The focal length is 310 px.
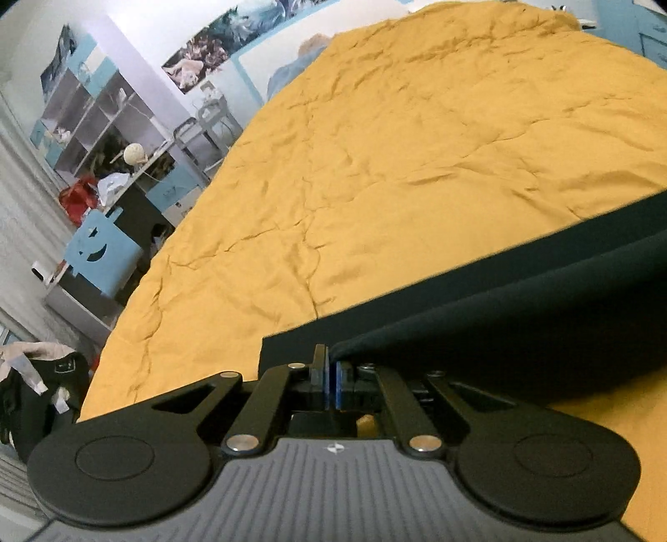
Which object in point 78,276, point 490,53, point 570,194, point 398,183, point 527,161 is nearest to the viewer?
point 570,194

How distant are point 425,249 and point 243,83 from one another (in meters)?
1.908

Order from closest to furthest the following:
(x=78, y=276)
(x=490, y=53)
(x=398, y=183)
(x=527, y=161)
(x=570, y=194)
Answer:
(x=570, y=194), (x=527, y=161), (x=398, y=183), (x=490, y=53), (x=78, y=276)

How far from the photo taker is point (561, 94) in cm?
41.1

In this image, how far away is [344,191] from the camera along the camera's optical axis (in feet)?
1.757

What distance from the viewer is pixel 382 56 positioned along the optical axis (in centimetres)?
100.8

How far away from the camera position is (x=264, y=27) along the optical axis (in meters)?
1.371

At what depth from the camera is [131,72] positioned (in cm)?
135.3

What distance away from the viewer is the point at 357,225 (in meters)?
0.454

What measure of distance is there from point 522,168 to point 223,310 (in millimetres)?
502

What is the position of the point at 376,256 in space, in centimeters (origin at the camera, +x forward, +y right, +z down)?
(39.5, 5.3, -2.7)

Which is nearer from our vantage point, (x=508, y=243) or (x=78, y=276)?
(x=508, y=243)

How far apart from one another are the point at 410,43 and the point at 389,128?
2.258ft

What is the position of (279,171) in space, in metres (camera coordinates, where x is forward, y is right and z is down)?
(0.751, -0.142, -0.271)

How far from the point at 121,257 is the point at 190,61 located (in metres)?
1.348

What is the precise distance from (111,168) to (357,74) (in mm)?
2181

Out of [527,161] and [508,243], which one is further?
[527,161]

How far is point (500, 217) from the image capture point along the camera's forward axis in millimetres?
331

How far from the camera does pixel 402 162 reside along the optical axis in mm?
513

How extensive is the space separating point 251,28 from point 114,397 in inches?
77.40

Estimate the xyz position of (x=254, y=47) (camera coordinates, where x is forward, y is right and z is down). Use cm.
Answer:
(145.9, -49.1, -140.3)

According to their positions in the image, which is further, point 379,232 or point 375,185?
point 375,185

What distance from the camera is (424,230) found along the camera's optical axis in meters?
0.381
